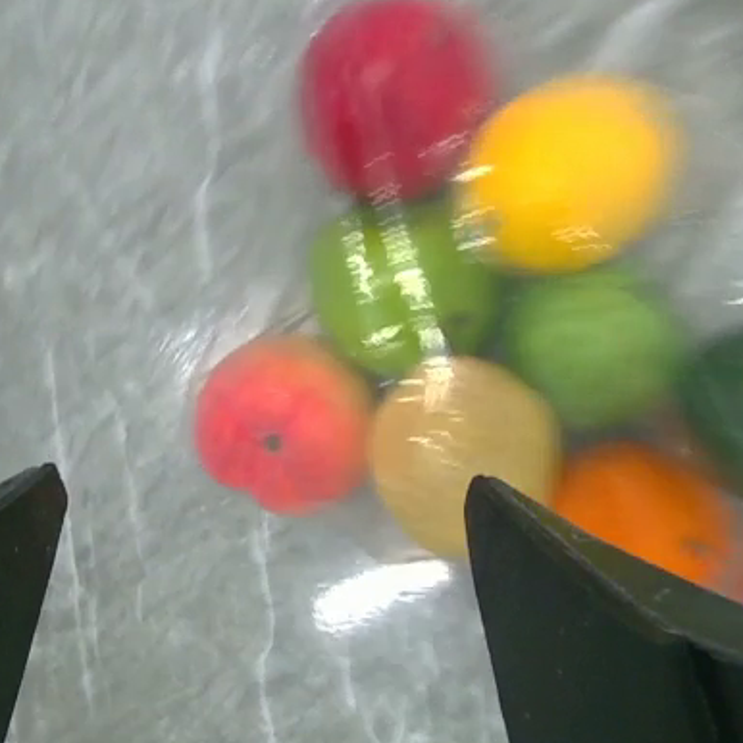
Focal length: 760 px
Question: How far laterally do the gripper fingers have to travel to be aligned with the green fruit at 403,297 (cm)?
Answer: Right: 4.8 cm.

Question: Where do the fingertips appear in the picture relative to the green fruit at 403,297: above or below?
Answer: Below.

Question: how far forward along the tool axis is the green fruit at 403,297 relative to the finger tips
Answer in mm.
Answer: 138 mm.

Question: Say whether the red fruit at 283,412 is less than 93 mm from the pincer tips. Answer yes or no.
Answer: No.

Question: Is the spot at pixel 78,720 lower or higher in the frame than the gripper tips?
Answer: Lower.

